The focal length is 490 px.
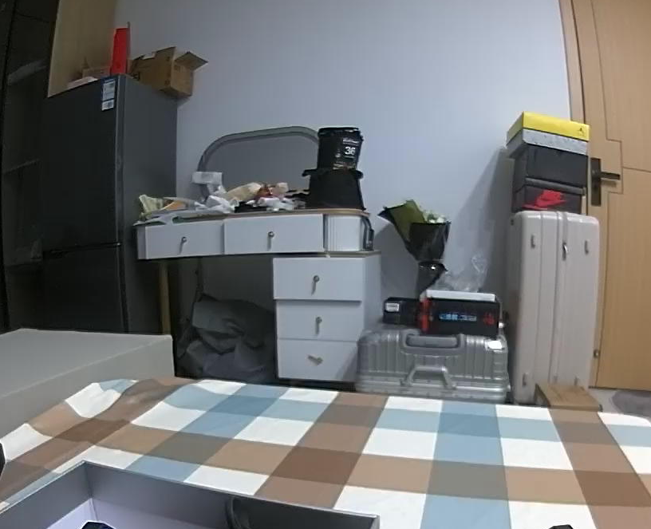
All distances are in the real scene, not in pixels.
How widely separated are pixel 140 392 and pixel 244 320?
152.3cm

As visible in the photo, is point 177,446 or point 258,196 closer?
point 177,446

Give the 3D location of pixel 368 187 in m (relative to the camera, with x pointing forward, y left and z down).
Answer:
(2.153, -0.188, -0.345)

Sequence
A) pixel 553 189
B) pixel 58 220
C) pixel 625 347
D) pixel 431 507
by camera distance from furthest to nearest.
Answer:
pixel 58 220, pixel 625 347, pixel 553 189, pixel 431 507

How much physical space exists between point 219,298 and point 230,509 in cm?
216.6

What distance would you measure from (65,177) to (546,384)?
84.72 inches

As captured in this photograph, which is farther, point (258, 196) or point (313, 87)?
point (313, 87)

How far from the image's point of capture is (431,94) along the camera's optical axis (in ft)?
6.772

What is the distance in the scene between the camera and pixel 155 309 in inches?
83.82

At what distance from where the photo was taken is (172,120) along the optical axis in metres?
2.353

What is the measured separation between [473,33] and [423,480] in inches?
84.31

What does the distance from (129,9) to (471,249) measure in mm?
2308

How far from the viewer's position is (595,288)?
1470 mm

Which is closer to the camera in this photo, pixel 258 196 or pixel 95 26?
pixel 258 196

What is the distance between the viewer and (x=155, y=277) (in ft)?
6.996

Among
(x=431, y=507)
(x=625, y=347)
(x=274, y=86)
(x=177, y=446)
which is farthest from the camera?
(x=274, y=86)

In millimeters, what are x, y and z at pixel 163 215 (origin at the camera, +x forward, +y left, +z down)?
(1957, 657, -221)

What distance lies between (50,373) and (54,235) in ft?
5.993

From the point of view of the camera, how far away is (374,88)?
6.977 ft

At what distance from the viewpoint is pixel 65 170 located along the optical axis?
2.028 meters

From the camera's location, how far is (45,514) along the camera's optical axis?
21.2cm

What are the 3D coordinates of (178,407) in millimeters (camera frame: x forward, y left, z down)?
(533, 171, 159)

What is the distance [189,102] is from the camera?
2.374 m
